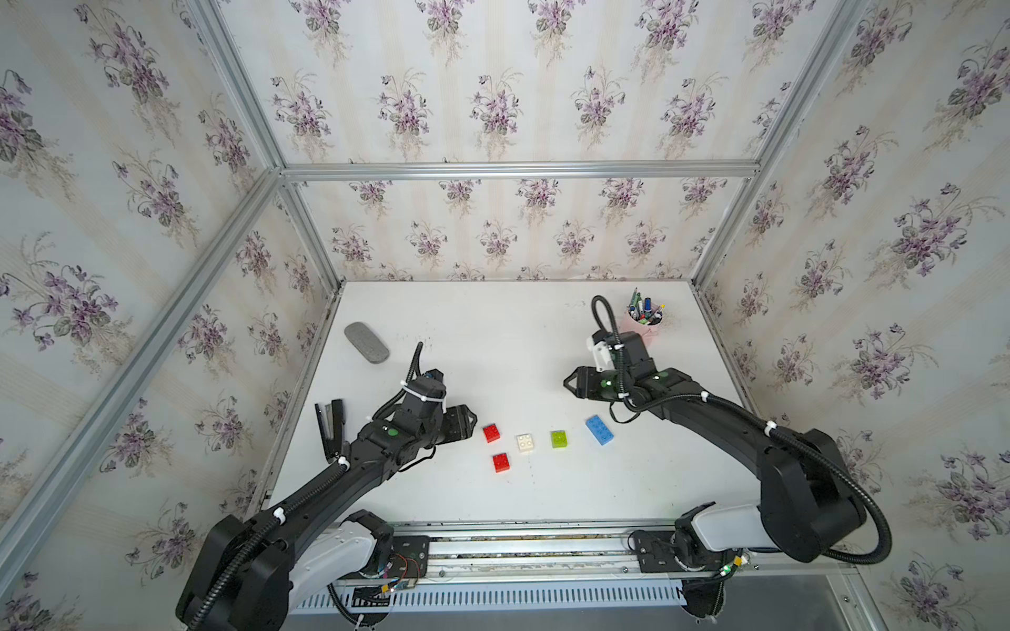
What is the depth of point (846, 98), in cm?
76.2
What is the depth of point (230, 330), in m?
0.805
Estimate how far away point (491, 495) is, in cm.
83.0
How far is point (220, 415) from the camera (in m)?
0.776
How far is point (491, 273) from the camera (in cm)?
122.9
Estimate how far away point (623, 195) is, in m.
1.053
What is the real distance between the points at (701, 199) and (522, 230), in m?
0.501
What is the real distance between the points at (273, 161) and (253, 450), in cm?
67.2
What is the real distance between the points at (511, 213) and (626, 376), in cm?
60.3
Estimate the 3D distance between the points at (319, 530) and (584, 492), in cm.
53.8
